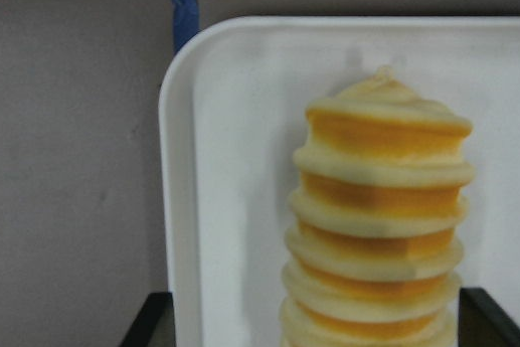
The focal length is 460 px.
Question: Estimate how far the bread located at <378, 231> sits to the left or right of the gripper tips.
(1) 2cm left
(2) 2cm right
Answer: (2) 2cm right

